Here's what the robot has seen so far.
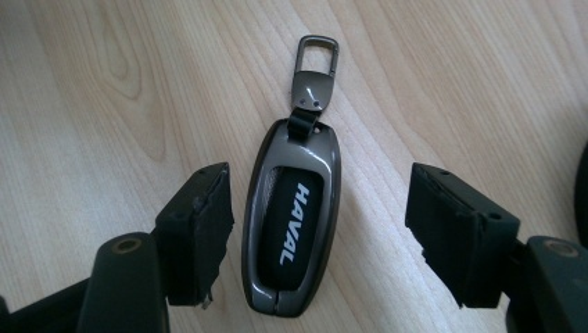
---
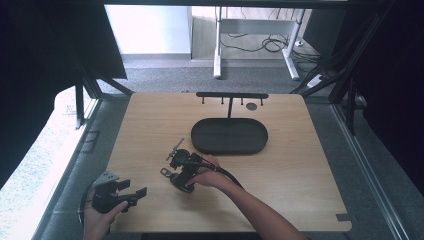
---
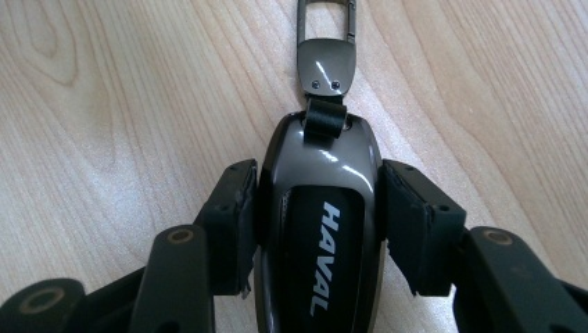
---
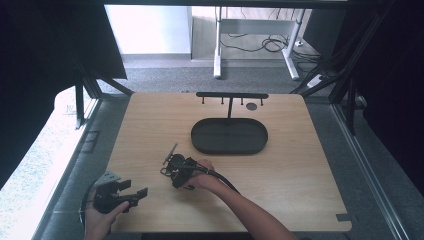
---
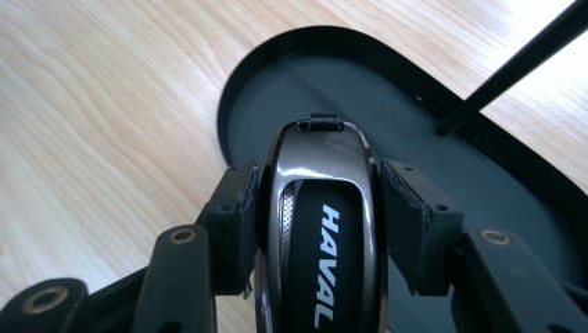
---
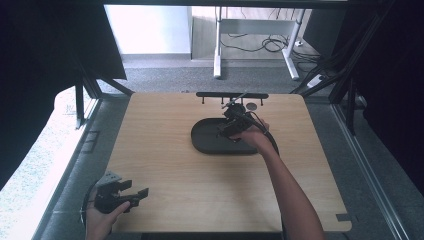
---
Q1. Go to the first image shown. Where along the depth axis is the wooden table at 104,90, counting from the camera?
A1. About 0.159 m.

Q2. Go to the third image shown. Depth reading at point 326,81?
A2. It's roughly 0.089 m from the lens.

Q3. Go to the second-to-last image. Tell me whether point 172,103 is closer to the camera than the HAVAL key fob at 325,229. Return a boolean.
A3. False

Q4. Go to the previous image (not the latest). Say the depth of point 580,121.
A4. I'd estimate 0.243 m.

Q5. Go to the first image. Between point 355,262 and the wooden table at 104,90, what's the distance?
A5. 0.157 m or so.

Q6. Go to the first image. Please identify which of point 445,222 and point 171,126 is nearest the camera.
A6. Point 445,222 is closer.

